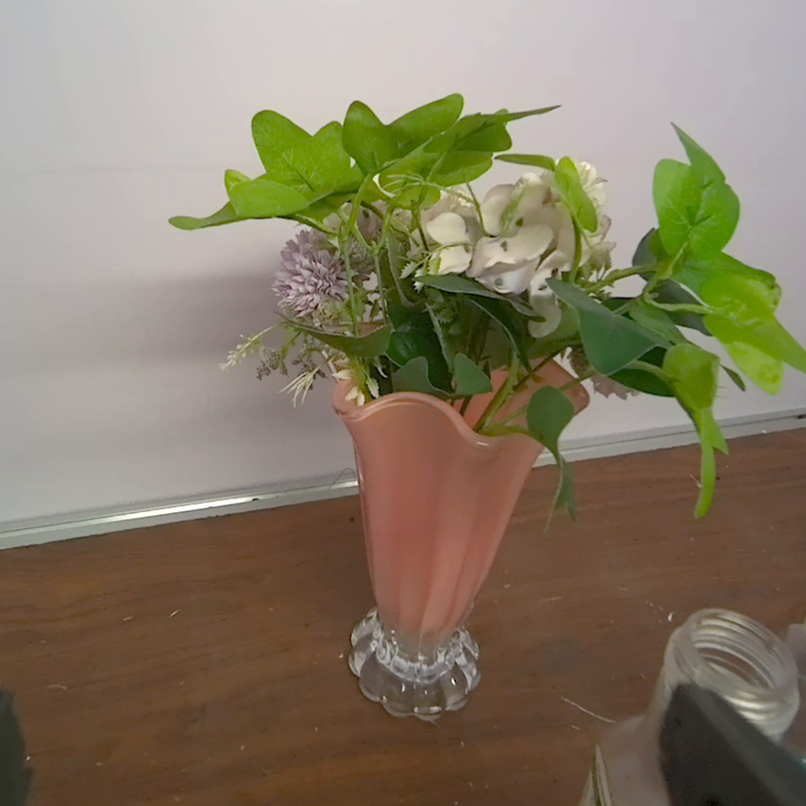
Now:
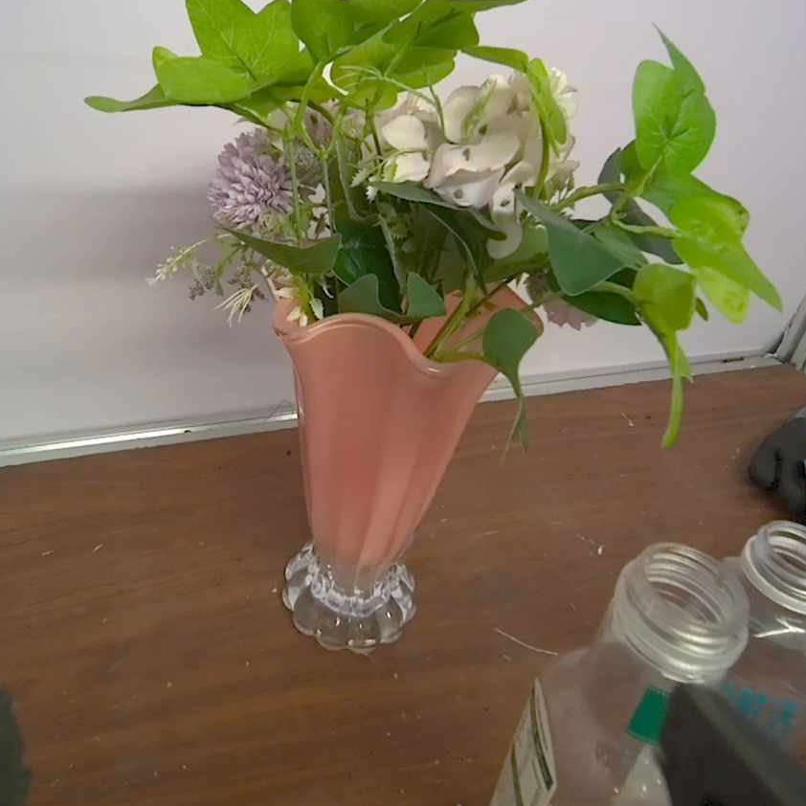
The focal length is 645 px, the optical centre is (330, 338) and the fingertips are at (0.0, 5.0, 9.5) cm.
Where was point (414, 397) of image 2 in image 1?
[466, 470]
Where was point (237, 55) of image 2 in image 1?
[297, 170]
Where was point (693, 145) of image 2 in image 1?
[717, 229]
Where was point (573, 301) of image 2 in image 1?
[611, 377]
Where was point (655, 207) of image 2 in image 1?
[686, 286]
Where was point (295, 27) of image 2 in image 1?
[346, 146]
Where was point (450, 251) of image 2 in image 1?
[495, 330]
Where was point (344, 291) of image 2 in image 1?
[397, 371]
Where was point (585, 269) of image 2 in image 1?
[616, 350]
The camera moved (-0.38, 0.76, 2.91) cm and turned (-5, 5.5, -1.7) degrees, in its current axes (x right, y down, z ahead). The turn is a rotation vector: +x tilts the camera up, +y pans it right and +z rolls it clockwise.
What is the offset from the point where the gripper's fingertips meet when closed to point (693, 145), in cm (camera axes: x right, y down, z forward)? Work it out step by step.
Match in image 1: (717, 229)
Lens distortion: small
Corrected for the turn = (717, 229) rotated by (5, -5.5, 1.7) degrees = (647, 188)
Parallax in x = 647 − 693 = -46 px
Pixels from centre = 647 − 330 = 317 px
Depth = (focal length × move right − pixels from centre × move ahead) / parallax = (645 × (-0.38) − 317 × 2.91) / (-46) = (-245.1 − 922.47) / (-46) = -1167.57 / (-46) = 25.4 cm
Right of the camera ≈ 14.3 cm
Down from the camera ≈ -7.2 cm
Offset = (right, down, depth) − fingertips = (14.3, -7.2, 25.4) − (0.0, 5.0, 9.5) = (14.3, -12.2, 15.9) cm
Between the fingers? no
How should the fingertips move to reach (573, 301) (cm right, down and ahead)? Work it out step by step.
Match in image 1: (611, 377)
Lens distortion: small
Corrected for the turn = (611, 377) rotated by (5, -5.5, 1.7) degrees = (539, 327)
Parallax in x = 539 − 573 = -34 px
Pixels from centre = 539 − 330 = 209 px
Depth = (focal length × move right − pixels from centre × move ahead) / parallax = (645 × (-0.38) − 209 × 2.91) / (-34) = (-245.1 − 608.19) / (-34) = -853.29 / (-34) = 25.1 cm
Right of the camera = (x − centre x) × depth / focal length = (573 − 330) × 25.1 / 645 = 9.5 cm
Down from the camera = (y − centre y) × depth / focal length = (301 − 338) × 25.1 / 645 = -1.4 cm
Offset = (right, down, depth) − fingertips = (9.5, -1.4, 25.1) − (0.0, 5.0, 9.5) = (9.5, -6.4, 15.6) cm
Between the fingers? no
